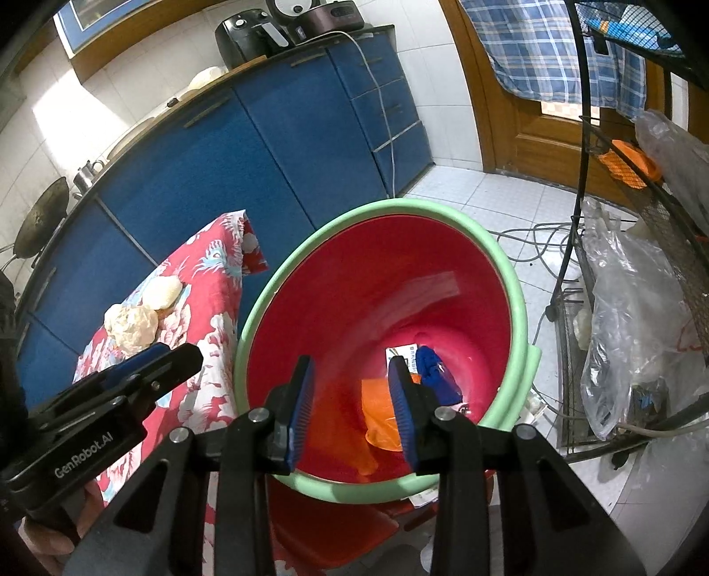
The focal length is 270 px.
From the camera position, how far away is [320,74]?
693 millimetres

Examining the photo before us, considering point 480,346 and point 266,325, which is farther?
point 480,346

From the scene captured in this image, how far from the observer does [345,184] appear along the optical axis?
96.2 cm

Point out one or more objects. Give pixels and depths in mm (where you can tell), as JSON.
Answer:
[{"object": "crumpled paper ball", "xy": [133, 326], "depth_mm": 228}, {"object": "small box", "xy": [406, 352]}, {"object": "orange bag", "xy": [379, 410], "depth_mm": 335}, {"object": "blue wrapper", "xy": [434, 372], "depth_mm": 353}]

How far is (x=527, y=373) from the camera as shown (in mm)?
135

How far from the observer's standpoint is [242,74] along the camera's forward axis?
1.764ft

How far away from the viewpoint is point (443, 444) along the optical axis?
0.067m

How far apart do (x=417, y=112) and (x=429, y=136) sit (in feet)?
0.476

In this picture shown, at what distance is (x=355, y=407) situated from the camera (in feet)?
1.189

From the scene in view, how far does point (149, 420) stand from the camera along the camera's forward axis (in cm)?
18.3

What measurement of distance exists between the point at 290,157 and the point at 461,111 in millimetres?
792

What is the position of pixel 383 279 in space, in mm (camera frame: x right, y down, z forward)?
(37, -17, 322)

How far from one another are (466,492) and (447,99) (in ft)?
4.341

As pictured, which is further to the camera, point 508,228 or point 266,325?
point 508,228

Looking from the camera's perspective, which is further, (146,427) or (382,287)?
(382,287)

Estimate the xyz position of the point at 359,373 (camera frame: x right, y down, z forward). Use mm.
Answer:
(11, 122, 403)

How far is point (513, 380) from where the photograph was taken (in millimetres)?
129

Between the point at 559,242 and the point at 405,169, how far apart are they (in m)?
0.741
